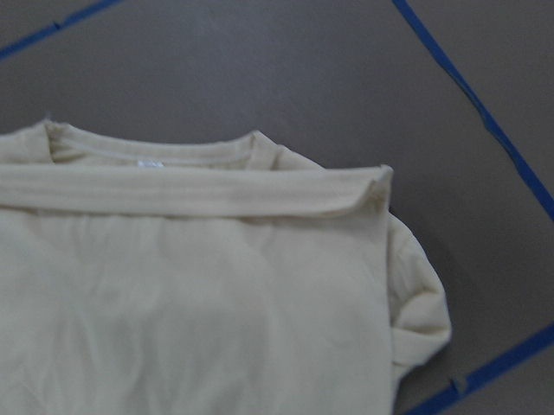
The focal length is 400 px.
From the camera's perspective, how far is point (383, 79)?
0.319 meters

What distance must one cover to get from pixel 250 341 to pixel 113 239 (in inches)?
4.90

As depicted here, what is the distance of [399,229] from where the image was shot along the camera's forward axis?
0.928 feet

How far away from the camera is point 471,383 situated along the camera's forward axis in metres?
0.261

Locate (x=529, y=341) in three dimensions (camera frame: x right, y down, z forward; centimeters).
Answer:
(16.7, 9.0, 26.5)

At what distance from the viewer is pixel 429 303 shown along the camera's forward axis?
0.266 metres

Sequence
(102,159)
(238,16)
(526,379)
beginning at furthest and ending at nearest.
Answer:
(238,16), (102,159), (526,379)

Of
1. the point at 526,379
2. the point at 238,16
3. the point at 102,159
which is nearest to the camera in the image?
the point at 526,379

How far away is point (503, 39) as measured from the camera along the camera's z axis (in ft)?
1.061

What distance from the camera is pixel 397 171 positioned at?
300 mm

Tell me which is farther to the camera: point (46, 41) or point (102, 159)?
point (46, 41)

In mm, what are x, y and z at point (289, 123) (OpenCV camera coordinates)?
(9, -65, 314)

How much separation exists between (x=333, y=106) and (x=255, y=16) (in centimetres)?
10.6

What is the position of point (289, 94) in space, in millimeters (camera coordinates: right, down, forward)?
(9, -89, 320)

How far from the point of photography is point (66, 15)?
13.81 inches

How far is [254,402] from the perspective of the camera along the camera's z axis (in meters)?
0.261

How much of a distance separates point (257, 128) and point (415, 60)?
0.456 ft

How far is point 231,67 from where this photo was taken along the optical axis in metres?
0.329

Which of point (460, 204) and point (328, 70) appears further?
point (328, 70)

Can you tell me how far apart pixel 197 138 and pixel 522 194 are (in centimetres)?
24.6

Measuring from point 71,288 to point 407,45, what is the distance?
31.8 cm

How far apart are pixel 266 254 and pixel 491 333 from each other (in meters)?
0.161

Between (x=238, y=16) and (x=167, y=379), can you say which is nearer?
(x=167, y=379)
